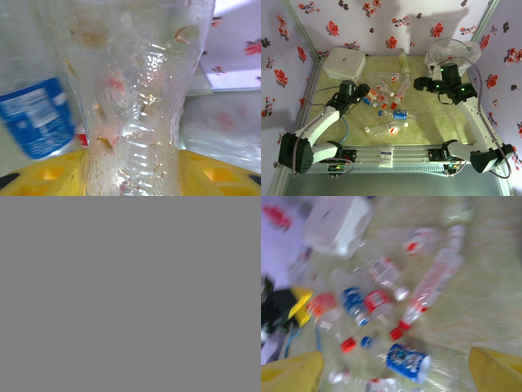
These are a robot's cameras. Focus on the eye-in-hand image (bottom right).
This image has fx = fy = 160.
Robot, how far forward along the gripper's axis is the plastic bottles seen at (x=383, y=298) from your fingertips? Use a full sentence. The approach-axis offset between the TCP and the plastic bottles seen at (x=383, y=298) is 28.9 cm.
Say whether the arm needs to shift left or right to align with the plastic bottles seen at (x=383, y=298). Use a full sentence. To reach the plastic bottles seen at (x=383, y=298), the hand has to go left.
